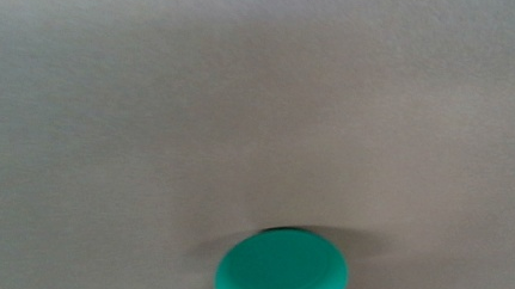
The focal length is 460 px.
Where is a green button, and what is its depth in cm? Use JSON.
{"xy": [282, 276], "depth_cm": 13.2}
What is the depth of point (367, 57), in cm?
12.7
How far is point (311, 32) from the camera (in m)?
0.123
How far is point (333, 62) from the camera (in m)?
0.127
